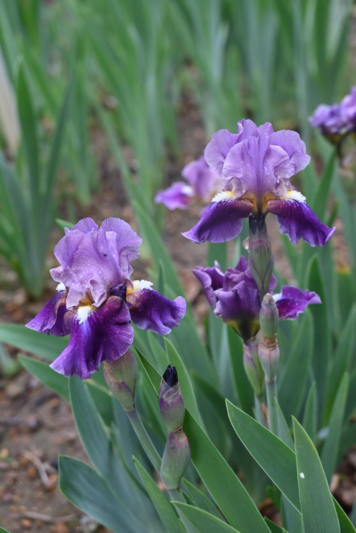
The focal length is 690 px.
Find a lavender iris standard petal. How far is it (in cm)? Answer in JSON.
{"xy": [95, 258], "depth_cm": 43.4}
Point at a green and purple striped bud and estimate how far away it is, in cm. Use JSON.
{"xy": [174, 429], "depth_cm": 45.7}
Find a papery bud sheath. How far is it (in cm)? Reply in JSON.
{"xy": [171, 399], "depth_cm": 44.4}
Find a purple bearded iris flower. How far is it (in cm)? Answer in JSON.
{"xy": [101, 298], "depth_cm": 43.2}
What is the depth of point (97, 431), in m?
0.567
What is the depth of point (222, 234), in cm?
46.8
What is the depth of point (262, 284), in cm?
48.4
